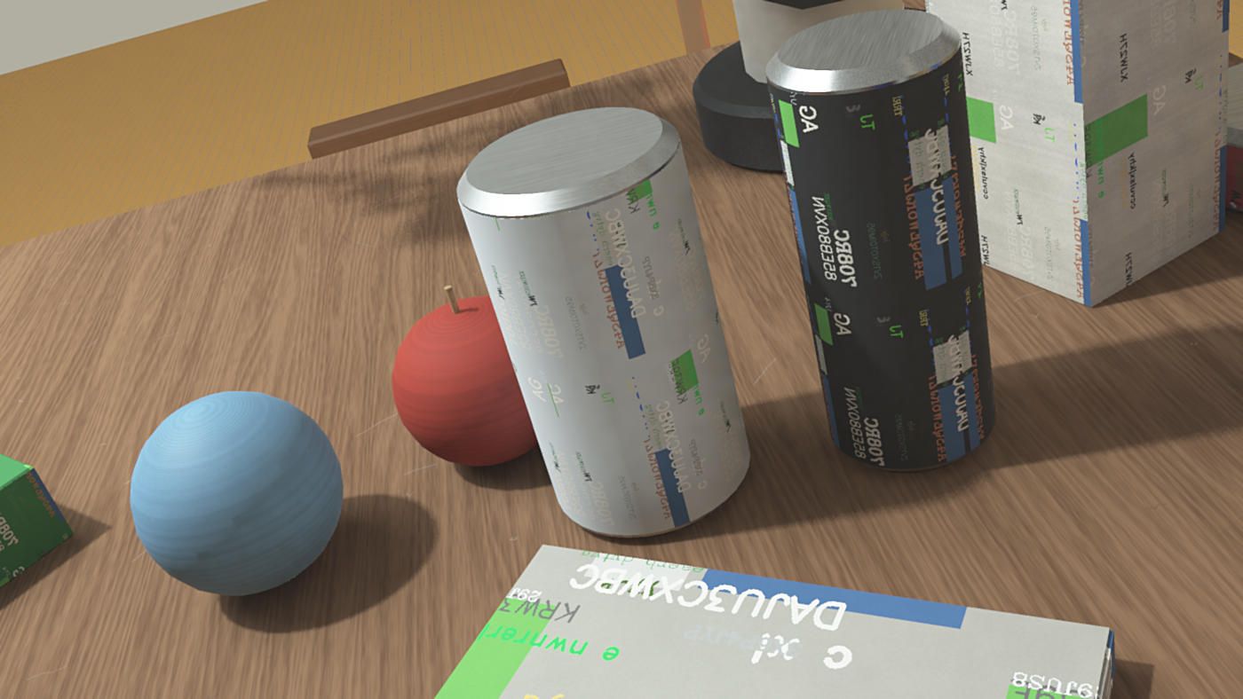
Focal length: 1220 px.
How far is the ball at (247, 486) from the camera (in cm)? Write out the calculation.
Real size ≈ 6.4 cm
Edge pixels: (141, 540), (331, 445)
Apparent size = √((331 − 141)² + (540 − 445)²) = 212 px
Distance from the camera = focal length × real size ÷ apparent size = 1220 × 6.4 ÷ 212 = 36.8 cm
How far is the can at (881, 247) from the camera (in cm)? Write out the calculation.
Real size ≈ 13.8 cm
Edge pixels: (859, 13), (903, 473)
Apparent size = √((903 − 859)² + (473 − 13)²) = 462 px
Distance from the camera = focal length × real size ÷ apparent size = 1220 × 13.8 ÷ 462 = 36.4 cm
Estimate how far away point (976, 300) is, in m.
0.358
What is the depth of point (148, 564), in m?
0.439
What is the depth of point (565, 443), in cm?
37.1
